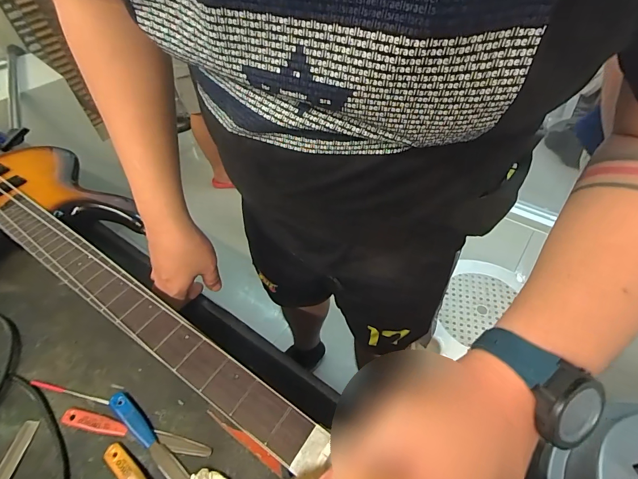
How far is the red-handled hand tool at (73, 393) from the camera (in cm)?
43.4
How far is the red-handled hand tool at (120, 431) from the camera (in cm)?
39.8
